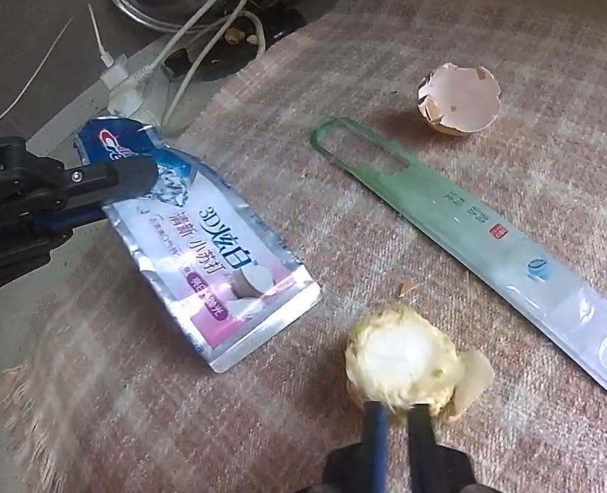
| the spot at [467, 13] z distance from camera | 29.2cm |
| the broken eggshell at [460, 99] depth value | 19.7cm |
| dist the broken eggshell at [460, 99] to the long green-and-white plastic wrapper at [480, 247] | 8.6cm |
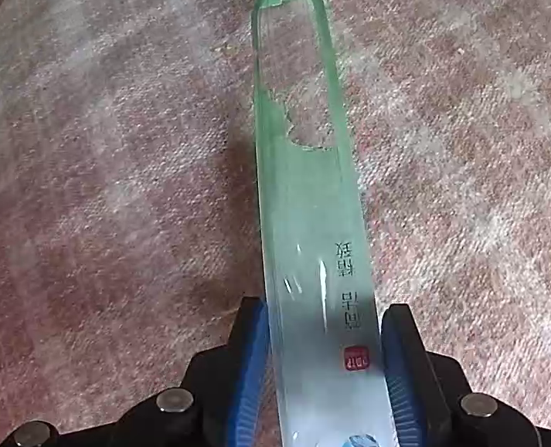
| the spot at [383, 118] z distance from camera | 16.3cm |
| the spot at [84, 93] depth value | 18.5cm |
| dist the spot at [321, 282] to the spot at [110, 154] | 9.8cm |
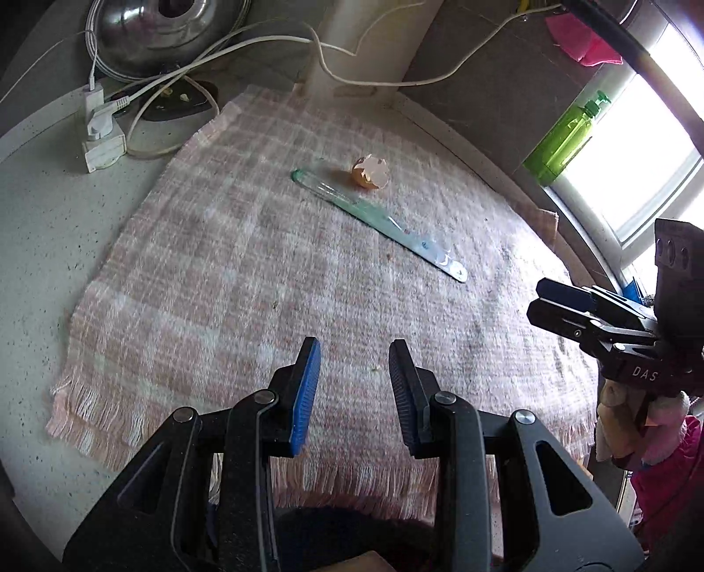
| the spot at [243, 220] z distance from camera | 21.8cm |
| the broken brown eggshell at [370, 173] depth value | 29.3cm |
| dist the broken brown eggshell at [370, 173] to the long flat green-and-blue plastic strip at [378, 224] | 6.5cm |
